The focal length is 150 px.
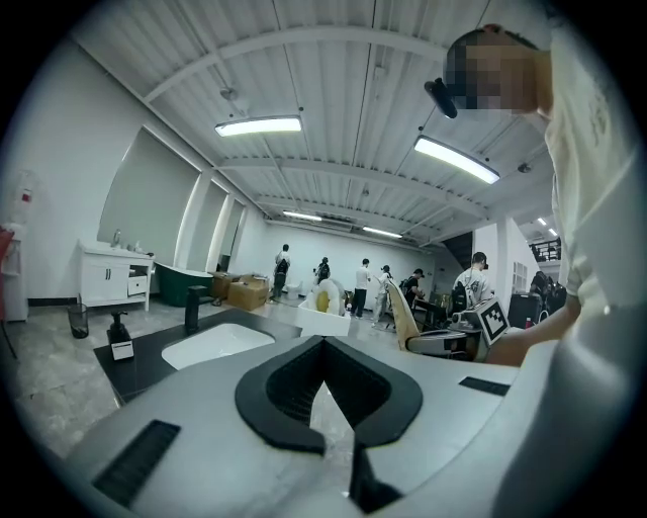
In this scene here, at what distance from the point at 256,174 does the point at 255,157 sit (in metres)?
0.677

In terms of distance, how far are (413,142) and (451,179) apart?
1.025m

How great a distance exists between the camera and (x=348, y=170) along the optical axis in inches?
91.53

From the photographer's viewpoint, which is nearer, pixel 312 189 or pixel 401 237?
pixel 312 189

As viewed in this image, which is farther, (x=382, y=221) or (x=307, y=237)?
(x=307, y=237)

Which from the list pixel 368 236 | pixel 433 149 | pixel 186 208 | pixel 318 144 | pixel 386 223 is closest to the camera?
pixel 433 149

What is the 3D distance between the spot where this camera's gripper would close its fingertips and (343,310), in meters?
2.242

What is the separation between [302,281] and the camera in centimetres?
468.5

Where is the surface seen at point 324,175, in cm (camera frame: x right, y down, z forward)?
(1.3, -165.2, 276.6)

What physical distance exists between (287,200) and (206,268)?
284.9cm

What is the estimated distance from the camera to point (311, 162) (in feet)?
7.781

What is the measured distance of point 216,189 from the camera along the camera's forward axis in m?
3.020

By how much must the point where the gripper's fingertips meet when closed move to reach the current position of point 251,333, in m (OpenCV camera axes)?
(-0.382, 0.331, 0.591)

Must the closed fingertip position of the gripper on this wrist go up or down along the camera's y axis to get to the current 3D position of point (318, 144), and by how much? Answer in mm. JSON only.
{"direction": "up", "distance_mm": 1786}

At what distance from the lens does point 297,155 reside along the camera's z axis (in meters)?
2.291

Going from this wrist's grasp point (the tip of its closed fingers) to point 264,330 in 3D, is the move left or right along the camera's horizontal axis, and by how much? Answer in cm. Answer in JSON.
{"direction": "left", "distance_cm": 33.1}

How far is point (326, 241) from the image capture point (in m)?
4.609

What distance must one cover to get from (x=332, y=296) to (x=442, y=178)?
2.689 meters

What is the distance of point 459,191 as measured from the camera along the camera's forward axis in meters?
2.065

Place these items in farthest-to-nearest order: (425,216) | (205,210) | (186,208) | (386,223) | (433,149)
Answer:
(386,223) > (425,216) > (205,210) > (186,208) > (433,149)

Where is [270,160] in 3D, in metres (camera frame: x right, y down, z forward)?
(-0.979, -1.836, 2.440)

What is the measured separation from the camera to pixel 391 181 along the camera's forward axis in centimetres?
227.7

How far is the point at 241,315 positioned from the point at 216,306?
8.073 ft

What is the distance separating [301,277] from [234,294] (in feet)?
7.050

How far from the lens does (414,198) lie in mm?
2785

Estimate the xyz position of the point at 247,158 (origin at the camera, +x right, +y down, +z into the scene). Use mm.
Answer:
(-1494, -1987, 2477)

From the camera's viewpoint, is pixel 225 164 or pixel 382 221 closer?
pixel 225 164
